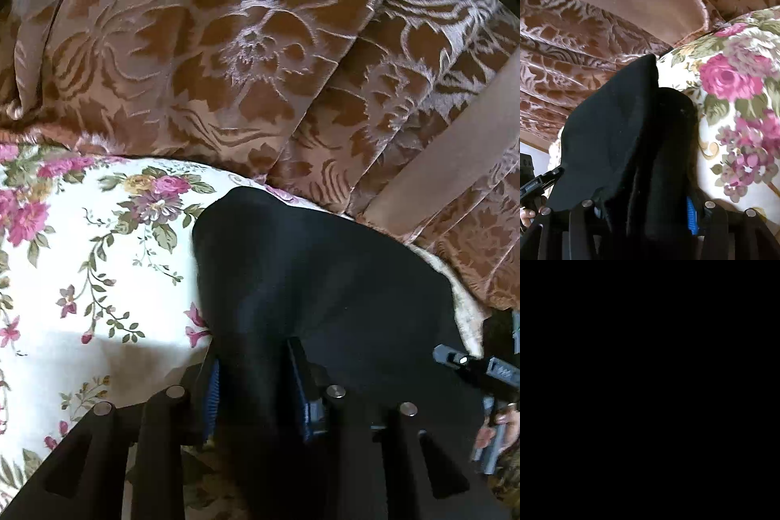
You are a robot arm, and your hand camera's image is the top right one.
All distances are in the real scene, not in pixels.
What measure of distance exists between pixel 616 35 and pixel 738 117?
0.853ft

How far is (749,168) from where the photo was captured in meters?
0.074

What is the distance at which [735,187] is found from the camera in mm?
75

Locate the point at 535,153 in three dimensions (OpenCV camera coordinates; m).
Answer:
(-1.517, 0.291, 1.438)

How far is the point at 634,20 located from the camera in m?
0.171

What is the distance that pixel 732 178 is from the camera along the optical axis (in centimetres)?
7.9

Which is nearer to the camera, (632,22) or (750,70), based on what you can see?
(750,70)

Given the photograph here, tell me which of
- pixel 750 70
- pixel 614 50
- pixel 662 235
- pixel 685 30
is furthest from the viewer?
pixel 614 50

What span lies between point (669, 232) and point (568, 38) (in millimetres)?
297

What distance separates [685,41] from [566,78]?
295 mm

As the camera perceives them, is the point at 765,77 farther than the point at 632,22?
No

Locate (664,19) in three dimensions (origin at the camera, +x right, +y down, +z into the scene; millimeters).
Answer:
(20, -157, 158)

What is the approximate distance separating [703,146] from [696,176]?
0.078 ft

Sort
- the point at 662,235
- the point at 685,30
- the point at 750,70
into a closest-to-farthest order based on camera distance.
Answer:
the point at 662,235
the point at 750,70
the point at 685,30

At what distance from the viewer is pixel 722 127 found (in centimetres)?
9.9

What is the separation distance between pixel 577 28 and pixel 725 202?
0.318 m

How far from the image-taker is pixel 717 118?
104 millimetres

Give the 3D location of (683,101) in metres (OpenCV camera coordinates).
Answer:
(0.028, -0.025, 0.118)

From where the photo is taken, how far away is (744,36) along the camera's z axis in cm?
10.8

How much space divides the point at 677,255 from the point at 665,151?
0.070m

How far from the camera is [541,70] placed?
0.272 m

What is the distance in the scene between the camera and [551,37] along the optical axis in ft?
0.580

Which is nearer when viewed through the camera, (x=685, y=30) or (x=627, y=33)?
(x=685, y=30)
